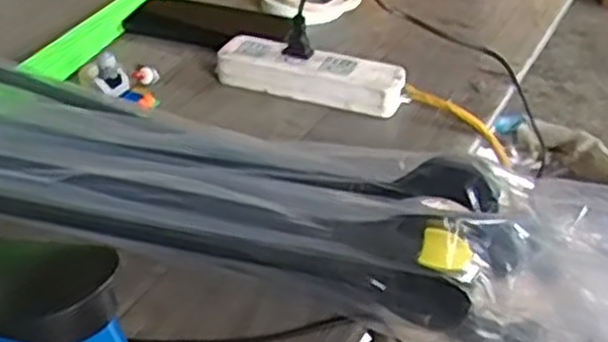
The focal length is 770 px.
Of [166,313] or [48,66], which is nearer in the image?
[166,313]

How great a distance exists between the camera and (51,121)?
0.590 m

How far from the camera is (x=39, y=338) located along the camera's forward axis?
0.260 m

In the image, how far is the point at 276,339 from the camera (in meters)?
0.480

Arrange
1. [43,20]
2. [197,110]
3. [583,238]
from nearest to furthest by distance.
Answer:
[583,238], [197,110], [43,20]

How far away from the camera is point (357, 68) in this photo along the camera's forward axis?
68.5 cm

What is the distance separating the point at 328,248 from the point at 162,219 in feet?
0.354

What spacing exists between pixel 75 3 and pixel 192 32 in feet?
0.433

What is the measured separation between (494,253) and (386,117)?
0.844 feet

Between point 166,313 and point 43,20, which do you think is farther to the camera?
point 43,20

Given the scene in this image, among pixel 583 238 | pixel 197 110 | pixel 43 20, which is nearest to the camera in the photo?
pixel 583 238

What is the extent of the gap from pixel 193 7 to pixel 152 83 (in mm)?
160

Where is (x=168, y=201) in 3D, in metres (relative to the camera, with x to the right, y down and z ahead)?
(-0.084, 0.019, 0.495)

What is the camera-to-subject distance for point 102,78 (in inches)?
26.10

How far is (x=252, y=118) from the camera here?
2.214 feet

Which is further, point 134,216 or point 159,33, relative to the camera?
point 159,33

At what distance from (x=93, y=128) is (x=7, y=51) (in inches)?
7.54

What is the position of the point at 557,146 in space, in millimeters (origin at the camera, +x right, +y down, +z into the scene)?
(400, -38, 1196)

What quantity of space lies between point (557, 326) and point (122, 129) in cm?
33.6

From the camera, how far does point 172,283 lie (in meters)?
0.514

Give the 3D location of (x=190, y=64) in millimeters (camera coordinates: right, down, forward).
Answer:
(-108, -102, 745)

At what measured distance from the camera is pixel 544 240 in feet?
1.565

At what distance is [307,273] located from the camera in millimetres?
481
